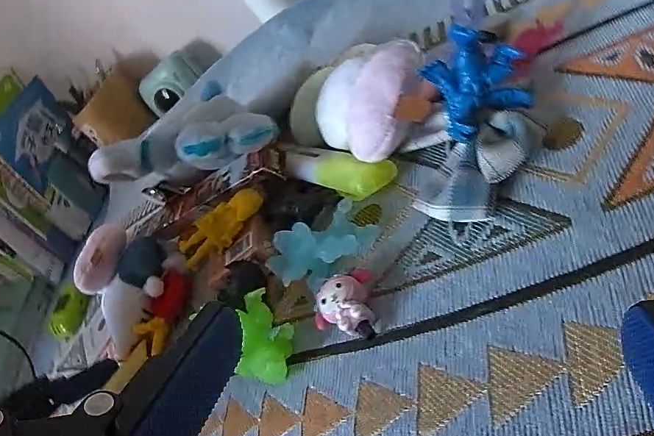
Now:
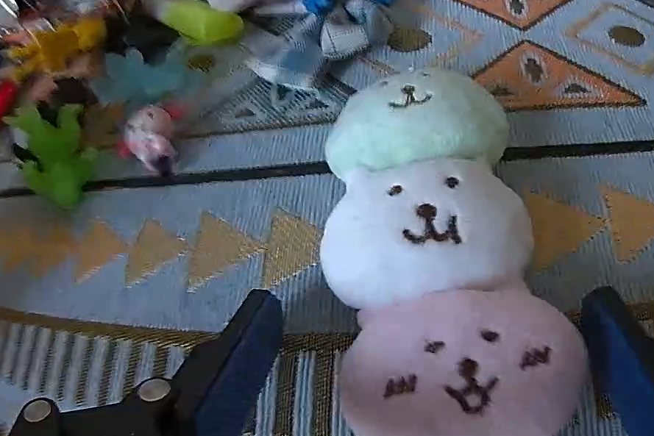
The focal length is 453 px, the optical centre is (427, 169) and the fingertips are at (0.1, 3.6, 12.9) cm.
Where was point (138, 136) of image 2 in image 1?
[332, 307]
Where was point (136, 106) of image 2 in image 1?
[319, 278]
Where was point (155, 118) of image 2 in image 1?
[344, 286]
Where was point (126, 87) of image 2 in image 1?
[303, 261]
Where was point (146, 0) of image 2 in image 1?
[289, 161]
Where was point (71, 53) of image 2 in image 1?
[234, 228]
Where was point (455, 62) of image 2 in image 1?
[613, 144]
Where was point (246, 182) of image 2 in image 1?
[451, 327]
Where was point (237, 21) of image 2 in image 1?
[389, 166]
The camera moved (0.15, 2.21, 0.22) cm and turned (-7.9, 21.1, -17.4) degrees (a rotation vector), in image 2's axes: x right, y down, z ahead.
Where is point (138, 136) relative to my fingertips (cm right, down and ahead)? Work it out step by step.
In image 1: (332, 307)
Lens distortion: too large to triangulate
Depth ~ 14.4 cm
Right of the camera ~ -10.8 cm
Down from the camera ~ -1.2 cm
From the fingertips = (right, down, depth) - fingertips = (-10.8, -1.2, 14.4) - (0.1, 3.6, 12.9) = (-10.9, -4.8, 1.5) cm
Between the fingers? no
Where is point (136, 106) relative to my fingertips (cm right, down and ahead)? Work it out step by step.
In image 1: (319, 278)
Lens distortion: too large to triangulate
Depth ~ 16.4 cm
Right of the camera ~ -12.5 cm
Down from the camera ~ -2.7 cm
From the fingertips = (right, down, depth) - fingertips = (-12.5, -2.7, 16.4) - (0.1, 3.6, 12.9) = (-12.6, -6.3, 3.5) cm
Between the fingers? no
